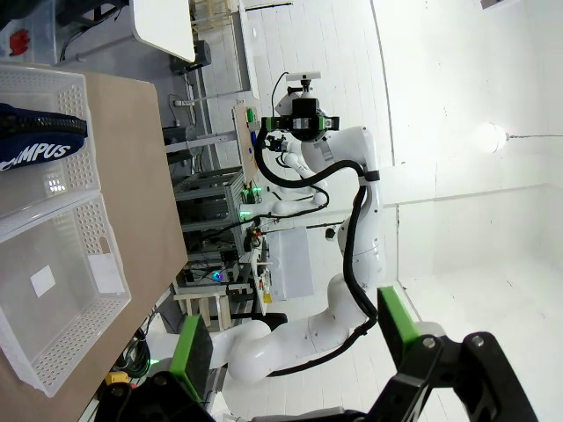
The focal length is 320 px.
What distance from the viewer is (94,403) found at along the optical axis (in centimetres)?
59.1

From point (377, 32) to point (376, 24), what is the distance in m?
0.116

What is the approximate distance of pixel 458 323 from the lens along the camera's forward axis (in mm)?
3482

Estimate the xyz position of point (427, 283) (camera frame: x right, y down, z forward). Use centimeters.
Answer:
(224.9, 104.5, 452.0)

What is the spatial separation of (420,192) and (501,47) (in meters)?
2.596

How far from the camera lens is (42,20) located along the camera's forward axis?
1069mm

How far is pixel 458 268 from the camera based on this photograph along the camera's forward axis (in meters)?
4.617

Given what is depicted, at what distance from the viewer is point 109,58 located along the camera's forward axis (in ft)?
6.248

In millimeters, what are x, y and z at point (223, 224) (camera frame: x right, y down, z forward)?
(-509, 74, 2702)

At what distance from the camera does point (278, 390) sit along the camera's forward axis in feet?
9.626

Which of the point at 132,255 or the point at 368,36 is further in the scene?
the point at 368,36

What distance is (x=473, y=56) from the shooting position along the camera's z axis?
11.536ft

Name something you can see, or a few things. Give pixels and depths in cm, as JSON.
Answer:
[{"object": "pouch", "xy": [34, 146], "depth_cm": 35.1}]

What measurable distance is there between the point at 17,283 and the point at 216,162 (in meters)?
3.900

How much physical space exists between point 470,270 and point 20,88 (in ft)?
17.959

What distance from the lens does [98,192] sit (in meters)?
0.485

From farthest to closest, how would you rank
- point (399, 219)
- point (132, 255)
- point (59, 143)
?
point (399, 219), point (132, 255), point (59, 143)

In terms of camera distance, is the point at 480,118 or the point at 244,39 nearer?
the point at 244,39
